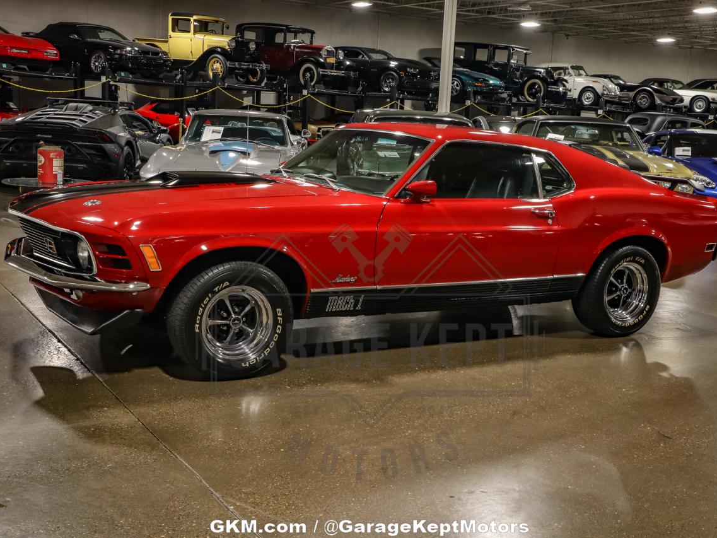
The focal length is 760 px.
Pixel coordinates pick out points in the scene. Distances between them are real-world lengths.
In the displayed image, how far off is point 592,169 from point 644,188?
1.46 ft

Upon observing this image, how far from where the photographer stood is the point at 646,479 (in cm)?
332

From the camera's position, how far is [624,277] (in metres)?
5.38

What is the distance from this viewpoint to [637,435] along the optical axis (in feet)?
12.4

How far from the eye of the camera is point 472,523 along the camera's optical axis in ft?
9.49

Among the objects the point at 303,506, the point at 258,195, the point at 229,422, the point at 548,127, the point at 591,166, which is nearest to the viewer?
the point at 303,506

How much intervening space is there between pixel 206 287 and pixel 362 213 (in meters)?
0.99

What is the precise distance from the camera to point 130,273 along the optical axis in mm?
3871

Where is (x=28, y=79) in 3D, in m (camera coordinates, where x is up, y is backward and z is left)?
(5.69, -22.90, 9.88)

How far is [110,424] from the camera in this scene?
3.60 m

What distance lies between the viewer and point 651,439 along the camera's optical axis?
148 inches

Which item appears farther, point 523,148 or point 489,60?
point 489,60

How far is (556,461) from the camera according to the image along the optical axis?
3.44m

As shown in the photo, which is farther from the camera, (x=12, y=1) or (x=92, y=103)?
(x=12, y=1)

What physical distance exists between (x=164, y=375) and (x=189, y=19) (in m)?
17.9

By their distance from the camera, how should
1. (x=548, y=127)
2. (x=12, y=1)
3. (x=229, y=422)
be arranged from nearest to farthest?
(x=229, y=422) < (x=548, y=127) < (x=12, y=1)

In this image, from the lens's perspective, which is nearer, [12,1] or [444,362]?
[444,362]

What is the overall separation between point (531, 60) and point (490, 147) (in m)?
30.9

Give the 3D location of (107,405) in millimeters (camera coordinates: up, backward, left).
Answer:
(-683, -3806, 1252)

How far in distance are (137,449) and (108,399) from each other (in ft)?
2.03

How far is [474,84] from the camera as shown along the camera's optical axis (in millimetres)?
21558

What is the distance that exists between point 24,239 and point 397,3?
82.0 feet

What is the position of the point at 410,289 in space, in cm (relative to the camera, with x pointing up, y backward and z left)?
(-12, -457, -32)
